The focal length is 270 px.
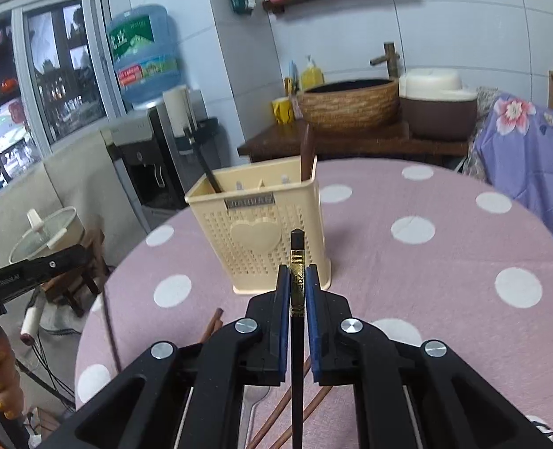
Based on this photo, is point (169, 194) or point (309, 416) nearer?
point (309, 416)

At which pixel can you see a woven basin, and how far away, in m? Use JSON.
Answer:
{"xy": [347, 106], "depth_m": 0.739}

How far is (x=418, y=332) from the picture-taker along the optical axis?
0.246 m

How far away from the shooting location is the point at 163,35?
0.779 meters

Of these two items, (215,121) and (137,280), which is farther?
(215,121)

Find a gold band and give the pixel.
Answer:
(297,255)

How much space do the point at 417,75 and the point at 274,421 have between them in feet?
2.518

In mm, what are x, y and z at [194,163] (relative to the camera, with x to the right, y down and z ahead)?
(-326, -234, 1020)

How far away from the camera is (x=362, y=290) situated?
1.045 feet

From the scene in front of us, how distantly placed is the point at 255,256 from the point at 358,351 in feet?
0.848

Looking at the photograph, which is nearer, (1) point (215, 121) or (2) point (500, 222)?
(2) point (500, 222)

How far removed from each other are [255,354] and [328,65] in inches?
49.46

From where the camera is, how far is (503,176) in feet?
1.697

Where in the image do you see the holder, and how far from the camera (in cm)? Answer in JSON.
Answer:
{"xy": [258, 237], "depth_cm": 29.6}

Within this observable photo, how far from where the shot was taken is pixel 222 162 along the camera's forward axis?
1152 millimetres

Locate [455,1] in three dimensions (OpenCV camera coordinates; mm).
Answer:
(686, -864, 612)

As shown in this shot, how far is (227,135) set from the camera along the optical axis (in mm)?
1053

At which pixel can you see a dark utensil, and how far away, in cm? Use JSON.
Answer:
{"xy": [204, 168], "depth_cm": 32.5}

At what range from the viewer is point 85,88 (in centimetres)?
88.8

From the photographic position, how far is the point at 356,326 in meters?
0.073

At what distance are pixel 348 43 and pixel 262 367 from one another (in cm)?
123.8
